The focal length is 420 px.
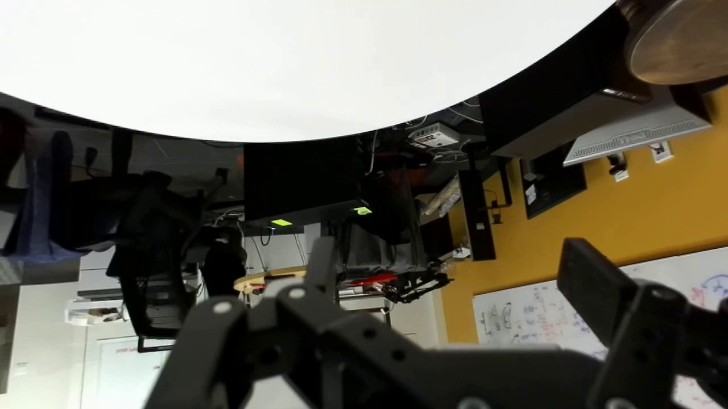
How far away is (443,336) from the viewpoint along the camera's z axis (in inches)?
145.90

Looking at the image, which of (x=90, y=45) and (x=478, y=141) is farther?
(x=478, y=141)

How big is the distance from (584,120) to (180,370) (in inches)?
55.56

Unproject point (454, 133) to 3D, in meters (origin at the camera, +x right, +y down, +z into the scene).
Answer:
(0.479, -0.398, 2.284)

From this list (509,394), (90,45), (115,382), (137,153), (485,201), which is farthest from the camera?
(115,382)

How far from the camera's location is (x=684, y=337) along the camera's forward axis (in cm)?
9.4

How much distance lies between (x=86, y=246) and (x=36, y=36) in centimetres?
119.9

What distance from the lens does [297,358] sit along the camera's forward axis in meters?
0.116

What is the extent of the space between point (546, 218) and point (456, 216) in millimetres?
1411

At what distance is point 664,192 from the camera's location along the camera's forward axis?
5.415 feet

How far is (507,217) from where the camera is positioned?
2722mm

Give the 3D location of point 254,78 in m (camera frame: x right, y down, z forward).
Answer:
(-0.112, -0.127, 0.414)

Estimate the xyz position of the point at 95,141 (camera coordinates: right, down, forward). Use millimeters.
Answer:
(-1124, -265, 1728)

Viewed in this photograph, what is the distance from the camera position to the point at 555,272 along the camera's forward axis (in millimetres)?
2287

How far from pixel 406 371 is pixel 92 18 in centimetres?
36.9

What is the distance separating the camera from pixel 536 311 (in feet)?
8.199

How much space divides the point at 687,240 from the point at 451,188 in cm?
179.0

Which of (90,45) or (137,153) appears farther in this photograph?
(137,153)

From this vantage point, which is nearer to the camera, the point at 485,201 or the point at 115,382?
the point at 485,201

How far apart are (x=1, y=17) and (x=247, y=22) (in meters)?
0.177

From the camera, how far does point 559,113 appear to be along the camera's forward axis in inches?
47.65

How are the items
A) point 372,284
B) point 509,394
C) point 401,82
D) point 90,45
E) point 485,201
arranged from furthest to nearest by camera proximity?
point 485,201, point 372,284, point 401,82, point 90,45, point 509,394

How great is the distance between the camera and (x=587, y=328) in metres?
2.132
